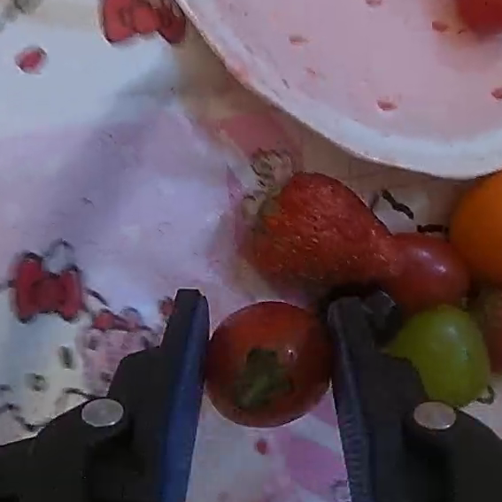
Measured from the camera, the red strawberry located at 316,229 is 14.6cm away.
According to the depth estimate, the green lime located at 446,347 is 14.8cm from the camera.
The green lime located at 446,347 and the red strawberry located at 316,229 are 5.3cm apart.
